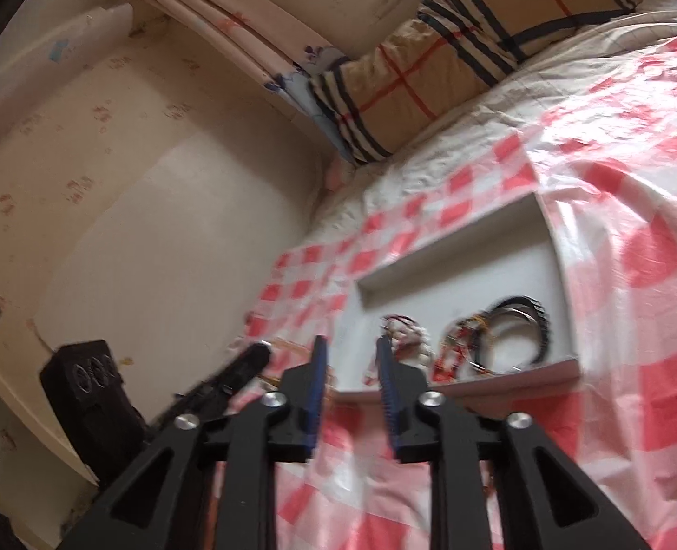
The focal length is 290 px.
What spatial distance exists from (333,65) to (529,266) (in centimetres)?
101.8

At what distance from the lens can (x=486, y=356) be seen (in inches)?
8.38

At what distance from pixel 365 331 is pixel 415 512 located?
0.856 ft

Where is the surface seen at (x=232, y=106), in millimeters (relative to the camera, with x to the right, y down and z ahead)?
(-491, -759, 1069)

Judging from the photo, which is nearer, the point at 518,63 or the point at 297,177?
the point at 518,63

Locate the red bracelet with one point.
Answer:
(407, 337)

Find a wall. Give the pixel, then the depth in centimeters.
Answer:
[142,220], 76.8 centimeters

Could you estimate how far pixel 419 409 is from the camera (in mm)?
73

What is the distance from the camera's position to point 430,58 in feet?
1.985

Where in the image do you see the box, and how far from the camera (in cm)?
[468,281], 29.0 cm

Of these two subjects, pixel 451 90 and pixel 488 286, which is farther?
pixel 451 90

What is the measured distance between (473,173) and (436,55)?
0.455 meters

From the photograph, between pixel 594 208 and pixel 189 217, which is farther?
pixel 189 217

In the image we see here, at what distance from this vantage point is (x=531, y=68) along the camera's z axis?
1.408 ft

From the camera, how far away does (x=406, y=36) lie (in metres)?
0.619

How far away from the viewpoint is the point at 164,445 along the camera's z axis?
51 millimetres

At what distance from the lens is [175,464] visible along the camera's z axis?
0.149ft

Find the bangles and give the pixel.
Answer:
(514, 337)

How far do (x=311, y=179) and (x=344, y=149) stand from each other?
0.903 feet

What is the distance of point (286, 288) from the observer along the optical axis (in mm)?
771

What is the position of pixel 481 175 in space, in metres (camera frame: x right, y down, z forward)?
(0.242, -0.170, 0.423)
